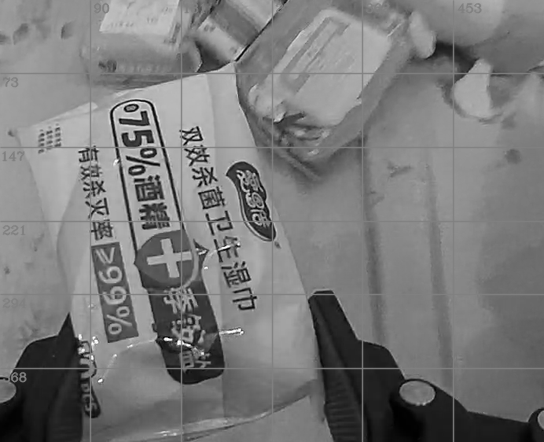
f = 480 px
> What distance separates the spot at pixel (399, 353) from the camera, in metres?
0.293m
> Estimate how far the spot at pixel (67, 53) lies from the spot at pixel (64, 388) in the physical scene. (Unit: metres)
0.357m
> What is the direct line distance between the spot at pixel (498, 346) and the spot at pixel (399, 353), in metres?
0.077m
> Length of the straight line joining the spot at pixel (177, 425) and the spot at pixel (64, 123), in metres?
0.083m
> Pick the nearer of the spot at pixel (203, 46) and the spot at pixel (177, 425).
the spot at pixel (177, 425)
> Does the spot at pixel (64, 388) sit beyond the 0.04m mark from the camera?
yes
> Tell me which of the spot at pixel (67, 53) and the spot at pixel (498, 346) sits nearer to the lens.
the spot at pixel (498, 346)
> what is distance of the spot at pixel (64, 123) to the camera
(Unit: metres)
0.120m
